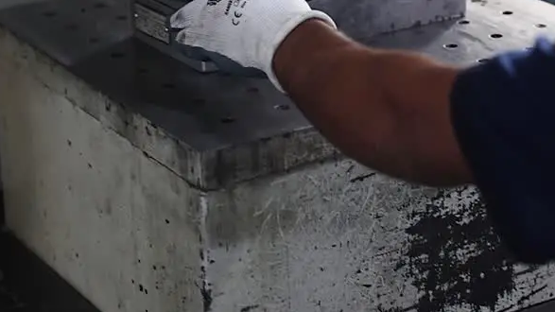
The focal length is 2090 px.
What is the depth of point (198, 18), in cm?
204.0
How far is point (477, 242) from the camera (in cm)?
211.9
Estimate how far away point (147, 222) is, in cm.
204.9
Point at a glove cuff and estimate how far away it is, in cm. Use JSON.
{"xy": [286, 33], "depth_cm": 193.3}
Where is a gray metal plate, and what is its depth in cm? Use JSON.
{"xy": [239, 107], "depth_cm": 204.2}
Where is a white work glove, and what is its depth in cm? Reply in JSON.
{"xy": [239, 10], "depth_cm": 197.7}
